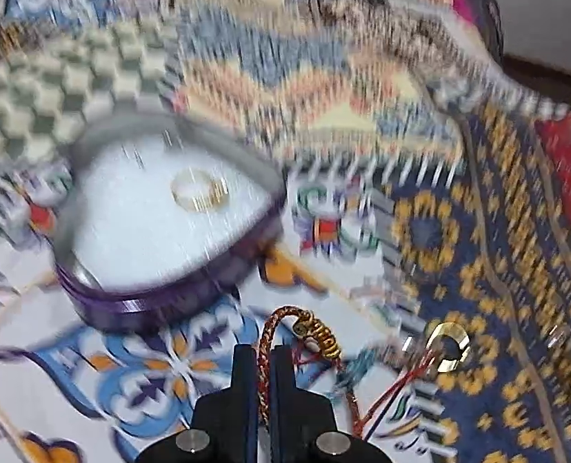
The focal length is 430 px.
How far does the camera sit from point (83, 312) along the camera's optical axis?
0.152m

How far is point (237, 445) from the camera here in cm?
7.7

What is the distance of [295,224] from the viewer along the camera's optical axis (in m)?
0.207

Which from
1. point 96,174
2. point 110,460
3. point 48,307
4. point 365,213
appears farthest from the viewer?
point 365,213

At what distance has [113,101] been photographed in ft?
0.720

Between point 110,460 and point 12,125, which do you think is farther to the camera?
point 12,125

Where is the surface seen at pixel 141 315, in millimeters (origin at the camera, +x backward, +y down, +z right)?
(-151, 31, -54)

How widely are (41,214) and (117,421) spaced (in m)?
0.106

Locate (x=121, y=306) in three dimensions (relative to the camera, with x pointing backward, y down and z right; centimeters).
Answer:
(-14.1, 2.6, -5.8)

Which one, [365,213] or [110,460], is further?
[365,213]

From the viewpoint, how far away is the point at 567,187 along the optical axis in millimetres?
260

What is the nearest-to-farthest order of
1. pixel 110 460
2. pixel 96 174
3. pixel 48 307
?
pixel 110 460 < pixel 48 307 < pixel 96 174

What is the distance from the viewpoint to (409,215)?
0.221 metres

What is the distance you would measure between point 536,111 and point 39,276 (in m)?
0.458

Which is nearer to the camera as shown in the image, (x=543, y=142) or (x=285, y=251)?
(x=285, y=251)

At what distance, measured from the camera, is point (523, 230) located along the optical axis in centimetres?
23.8

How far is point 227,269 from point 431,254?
0.112m

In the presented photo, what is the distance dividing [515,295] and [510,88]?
37.3 cm

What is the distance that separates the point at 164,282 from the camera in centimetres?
14.1

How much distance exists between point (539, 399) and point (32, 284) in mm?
241

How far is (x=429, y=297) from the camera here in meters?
0.197

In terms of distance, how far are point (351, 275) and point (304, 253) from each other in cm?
2.4

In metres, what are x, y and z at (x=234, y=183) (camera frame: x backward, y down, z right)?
(-0.186, -0.021, -0.022)
